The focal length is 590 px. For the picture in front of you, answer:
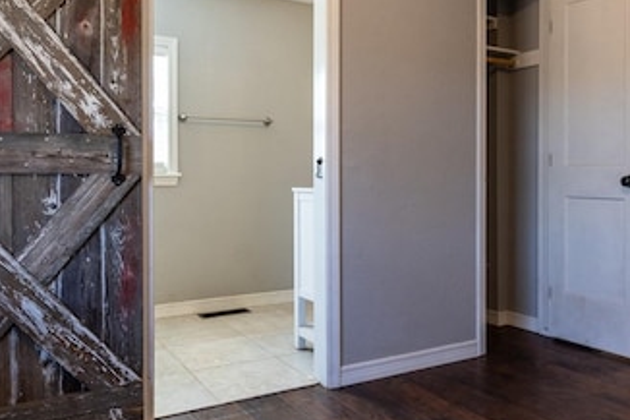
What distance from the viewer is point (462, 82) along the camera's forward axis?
3.10 meters

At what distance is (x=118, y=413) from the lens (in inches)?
89.7

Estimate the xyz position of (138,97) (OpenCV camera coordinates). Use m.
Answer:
(-0.66, -0.43, 2.25)

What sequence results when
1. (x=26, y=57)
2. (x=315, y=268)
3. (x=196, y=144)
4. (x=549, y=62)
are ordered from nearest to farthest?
(x=26, y=57)
(x=315, y=268)
(x=549, y=62)
(x=196, y=144)

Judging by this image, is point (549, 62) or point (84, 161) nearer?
point (84, 161)

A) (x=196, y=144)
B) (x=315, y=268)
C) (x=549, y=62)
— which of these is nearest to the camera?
(x=315, y=268)

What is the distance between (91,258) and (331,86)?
126 centimetres

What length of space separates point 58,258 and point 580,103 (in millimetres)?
2763

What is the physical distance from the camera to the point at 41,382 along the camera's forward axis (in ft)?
7.15

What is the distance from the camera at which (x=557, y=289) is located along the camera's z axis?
3.46 meters

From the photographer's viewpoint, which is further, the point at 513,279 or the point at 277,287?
the point at 277,287

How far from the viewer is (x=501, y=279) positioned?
3.90m

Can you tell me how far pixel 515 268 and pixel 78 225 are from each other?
2.72m

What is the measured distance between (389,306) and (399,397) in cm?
45

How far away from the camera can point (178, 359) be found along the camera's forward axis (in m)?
3.28

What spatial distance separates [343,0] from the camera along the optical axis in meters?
2.72

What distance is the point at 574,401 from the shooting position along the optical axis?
2.55m

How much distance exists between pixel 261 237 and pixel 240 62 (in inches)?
53.3

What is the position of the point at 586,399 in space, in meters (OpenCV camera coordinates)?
(1.20, 0.83, 2.57)

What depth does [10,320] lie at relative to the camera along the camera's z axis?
83.2 inches

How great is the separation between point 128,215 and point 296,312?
141 centimetres

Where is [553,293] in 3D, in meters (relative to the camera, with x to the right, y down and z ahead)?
(1.44, 0.50, 3.49)

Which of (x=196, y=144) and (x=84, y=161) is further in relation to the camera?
(x=196, y=144)
